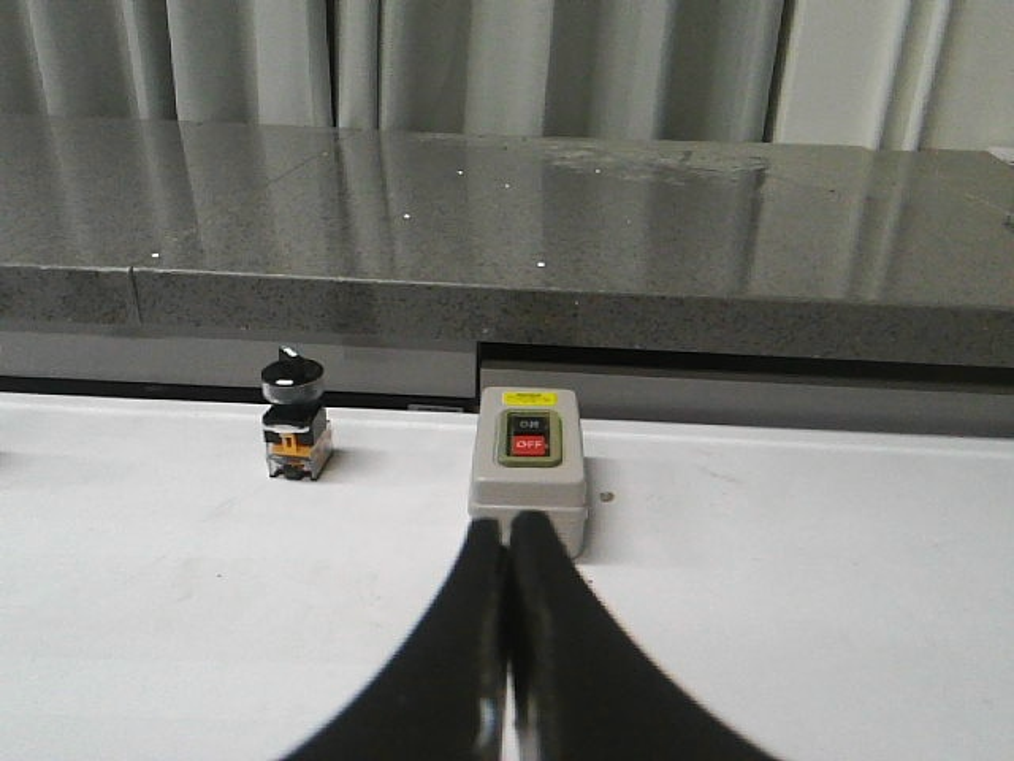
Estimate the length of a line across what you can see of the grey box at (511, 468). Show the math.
True size ≈ 5.9 cm
Edge pixels: (470, 466), (587, 474)
Size in the image = √((587 − 470)² + (474 − 466)²) = 117 px
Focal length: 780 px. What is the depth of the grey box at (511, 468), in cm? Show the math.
Depth = focal length × true size / size in the image = 780 × 5.9 / 117 = 39.3 cm
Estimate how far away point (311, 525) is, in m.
0.424
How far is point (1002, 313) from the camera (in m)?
0.477
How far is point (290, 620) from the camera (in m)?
0.360
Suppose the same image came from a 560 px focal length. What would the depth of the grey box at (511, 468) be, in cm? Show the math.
Depth = focal length × true size / size in the image = 560 × 5.9 / 117 = 28.2 cm
